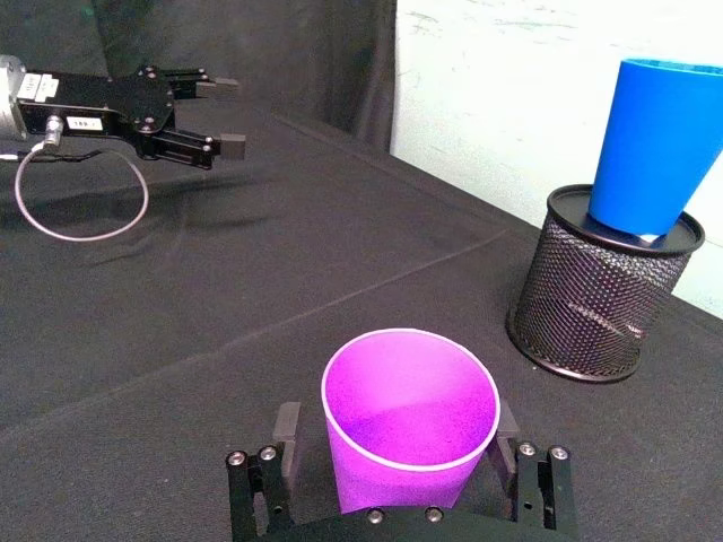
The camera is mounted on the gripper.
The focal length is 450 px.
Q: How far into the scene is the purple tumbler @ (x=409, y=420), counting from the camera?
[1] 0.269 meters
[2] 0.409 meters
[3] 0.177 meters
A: [3]
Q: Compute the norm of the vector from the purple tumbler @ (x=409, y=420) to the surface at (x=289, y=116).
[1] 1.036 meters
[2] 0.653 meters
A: [2]
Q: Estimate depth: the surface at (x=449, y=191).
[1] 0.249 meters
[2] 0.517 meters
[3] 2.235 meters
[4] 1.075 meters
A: [2]
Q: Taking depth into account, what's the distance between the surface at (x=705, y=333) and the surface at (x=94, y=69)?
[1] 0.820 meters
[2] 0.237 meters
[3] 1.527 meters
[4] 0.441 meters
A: [1]
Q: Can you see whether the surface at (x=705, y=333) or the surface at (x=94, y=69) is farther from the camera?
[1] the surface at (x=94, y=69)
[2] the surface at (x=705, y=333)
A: [1]
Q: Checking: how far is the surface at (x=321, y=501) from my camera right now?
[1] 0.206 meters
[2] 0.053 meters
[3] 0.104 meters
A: [1]
